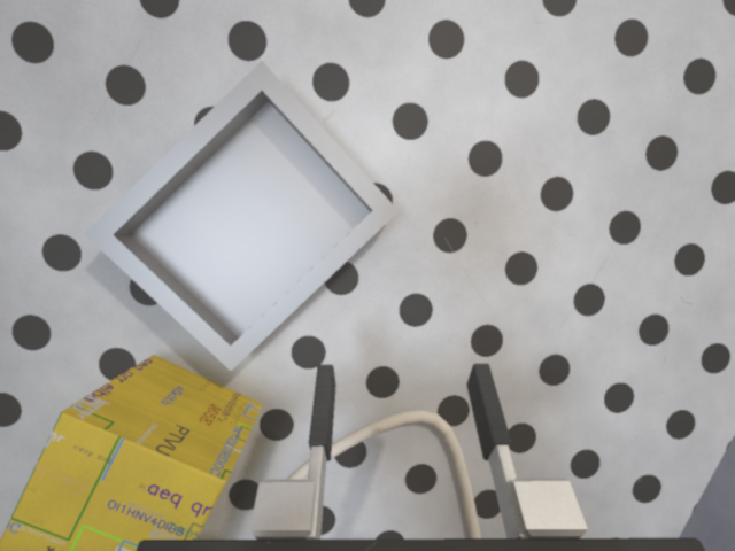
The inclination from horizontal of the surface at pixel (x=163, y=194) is 88°.
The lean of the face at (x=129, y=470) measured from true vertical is 90°.
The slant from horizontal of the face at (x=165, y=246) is 0°.
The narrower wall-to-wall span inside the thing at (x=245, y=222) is 6.2 centimetres.
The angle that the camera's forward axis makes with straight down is 7°.
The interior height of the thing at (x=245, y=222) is 1.2 centimetres.
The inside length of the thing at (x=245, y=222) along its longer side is 8.1 centimetres.
